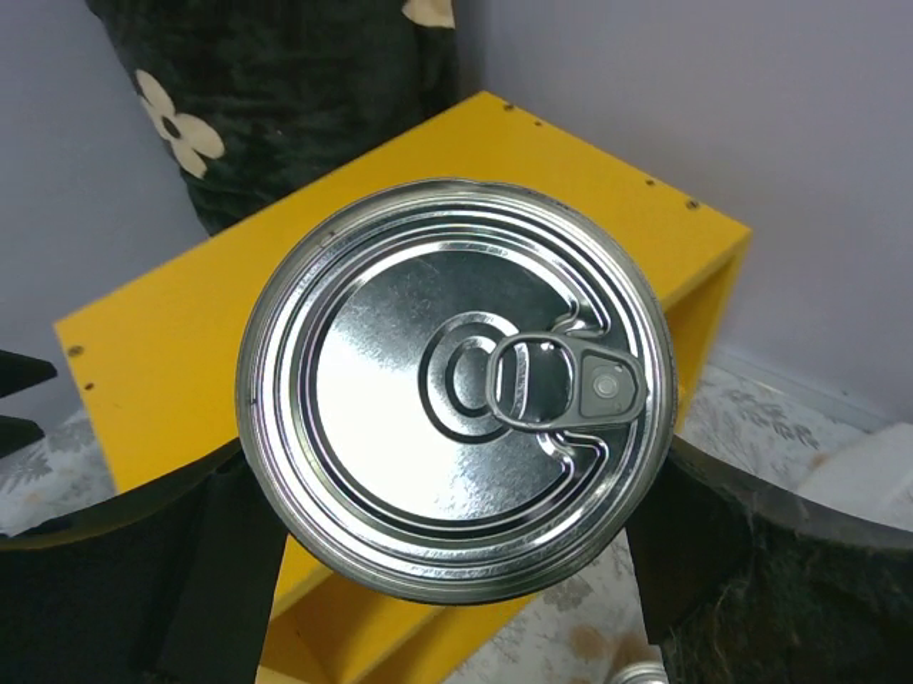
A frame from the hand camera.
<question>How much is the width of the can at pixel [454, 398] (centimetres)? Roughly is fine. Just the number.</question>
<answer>8</answer>
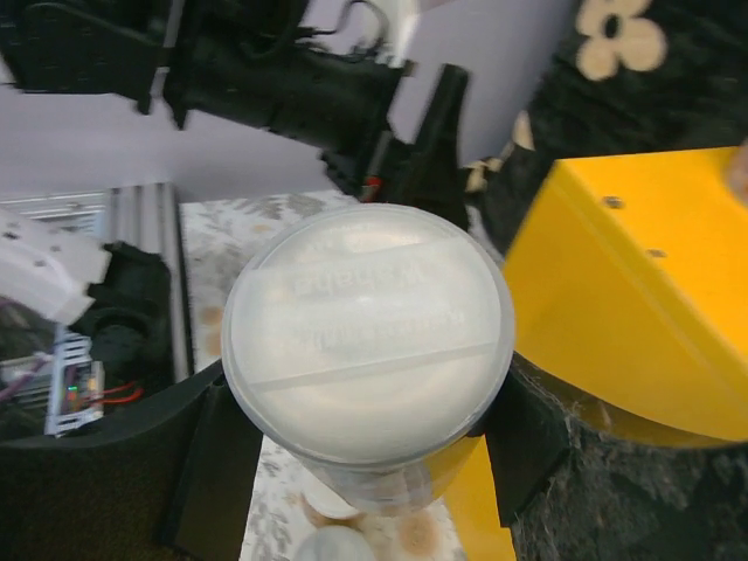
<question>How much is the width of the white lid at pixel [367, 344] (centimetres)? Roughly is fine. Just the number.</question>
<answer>6</answer>
